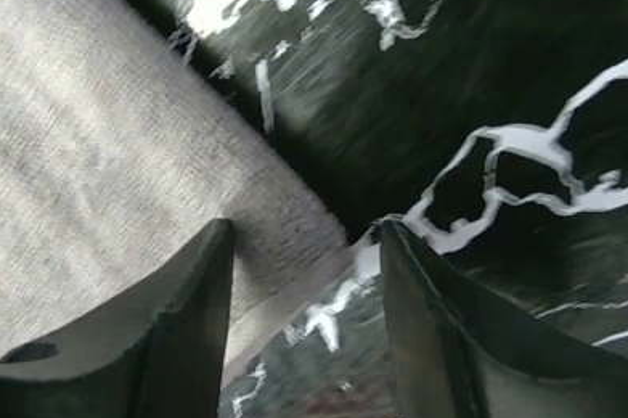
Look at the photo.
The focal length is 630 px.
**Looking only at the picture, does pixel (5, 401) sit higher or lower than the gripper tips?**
lower

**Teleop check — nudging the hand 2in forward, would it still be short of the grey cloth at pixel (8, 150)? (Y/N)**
N

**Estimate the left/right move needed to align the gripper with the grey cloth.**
left by 3.3in

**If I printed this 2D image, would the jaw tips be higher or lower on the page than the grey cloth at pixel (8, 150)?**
lower

